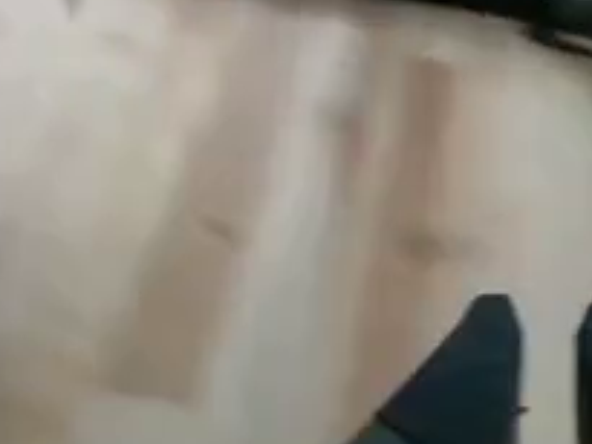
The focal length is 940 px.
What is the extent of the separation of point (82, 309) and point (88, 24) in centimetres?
21.9

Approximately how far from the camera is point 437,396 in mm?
77

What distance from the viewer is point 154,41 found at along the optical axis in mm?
567

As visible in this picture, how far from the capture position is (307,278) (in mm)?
438

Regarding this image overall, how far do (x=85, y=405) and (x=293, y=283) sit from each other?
0.102m

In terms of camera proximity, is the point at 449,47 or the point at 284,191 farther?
the point at 449,47

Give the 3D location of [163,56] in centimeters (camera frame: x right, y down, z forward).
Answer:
(-7.4, -9.6, 55.8)

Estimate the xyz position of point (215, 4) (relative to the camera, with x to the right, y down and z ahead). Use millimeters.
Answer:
(-48, -137, 598)

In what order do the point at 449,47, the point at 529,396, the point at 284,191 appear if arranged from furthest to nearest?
the point at 449,47 > the point at 284,191 > the point at 529,396

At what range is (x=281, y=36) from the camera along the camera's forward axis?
57.8 centimetres

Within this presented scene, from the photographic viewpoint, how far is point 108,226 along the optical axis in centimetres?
45.9

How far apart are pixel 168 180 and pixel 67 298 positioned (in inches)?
3.34

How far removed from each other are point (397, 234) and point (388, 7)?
0.684 feet

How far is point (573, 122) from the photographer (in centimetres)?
52.7

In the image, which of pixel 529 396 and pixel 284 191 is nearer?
pixel 529 396

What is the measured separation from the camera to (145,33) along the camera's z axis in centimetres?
57.4

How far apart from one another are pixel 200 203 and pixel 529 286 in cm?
16.5

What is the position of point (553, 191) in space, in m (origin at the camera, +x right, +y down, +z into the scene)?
(0.137, -0.016, 0.484)

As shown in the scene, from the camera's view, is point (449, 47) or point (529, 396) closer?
point (529, 396)

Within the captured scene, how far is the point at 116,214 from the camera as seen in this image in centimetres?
46.4

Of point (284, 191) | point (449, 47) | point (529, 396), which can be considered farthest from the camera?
point (449, 47)

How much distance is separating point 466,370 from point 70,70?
0.490m

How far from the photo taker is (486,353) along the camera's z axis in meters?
0.086
